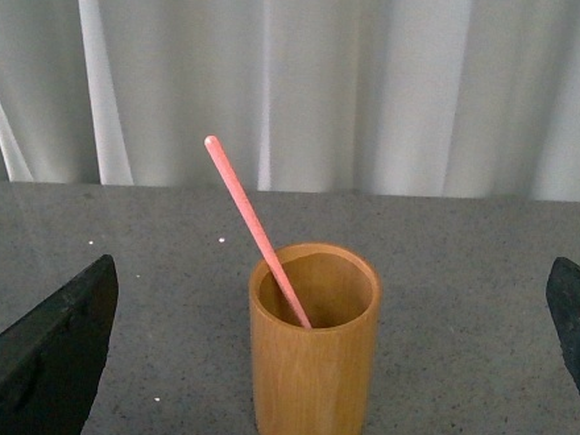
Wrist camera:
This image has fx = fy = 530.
Is the gap between the fingertips and the holder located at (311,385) smaller than 30cm?
yep
Would moving the gripper 40cm in its pointing direction leave it still before the chopstick?
nope
Lateral shift needed to align the end effector with the chopstick?
2.5cm to the left
